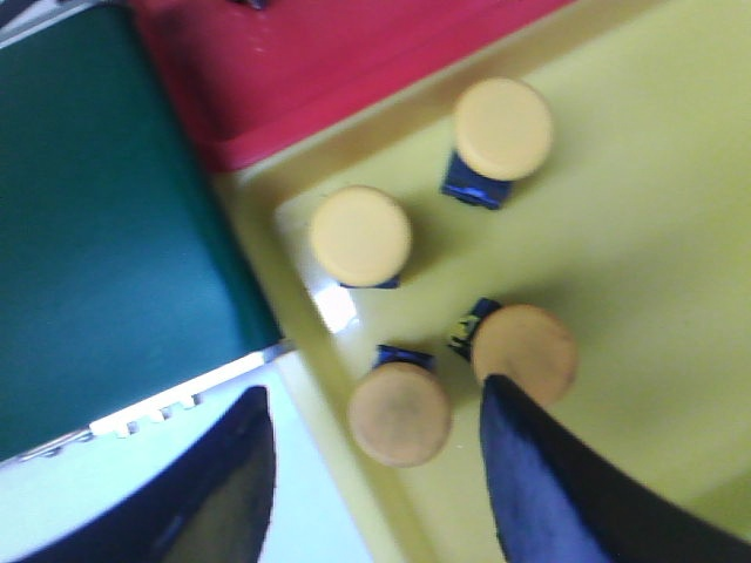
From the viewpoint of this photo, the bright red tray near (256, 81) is 11.8 inches away.
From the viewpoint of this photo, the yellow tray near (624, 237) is 11.4 inches away.
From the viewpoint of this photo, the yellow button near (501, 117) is 8.6 inches away.
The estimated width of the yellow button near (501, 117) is 1.4 inches.
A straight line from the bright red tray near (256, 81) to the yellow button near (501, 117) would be 5.5 inches long.
